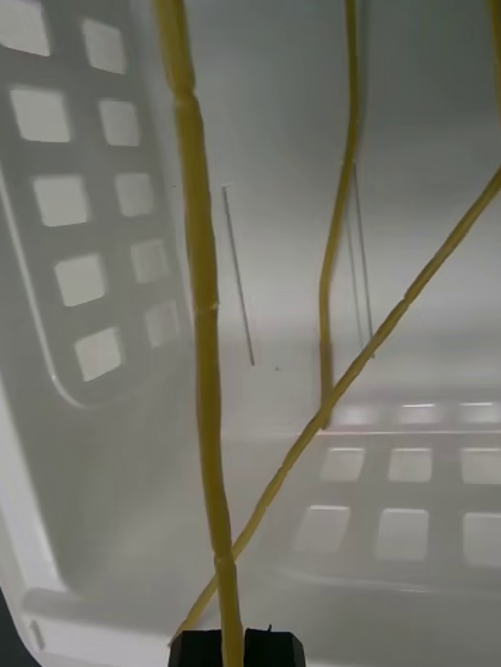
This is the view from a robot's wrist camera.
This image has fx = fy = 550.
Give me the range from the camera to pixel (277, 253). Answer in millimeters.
220 millimeters
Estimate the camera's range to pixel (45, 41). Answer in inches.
6.8 inches
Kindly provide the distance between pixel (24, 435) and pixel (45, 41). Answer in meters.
0.121 meters
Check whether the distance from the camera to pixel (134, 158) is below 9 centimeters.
no
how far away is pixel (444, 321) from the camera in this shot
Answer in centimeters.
20.6 centimeters
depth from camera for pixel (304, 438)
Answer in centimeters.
23.0 centimeters
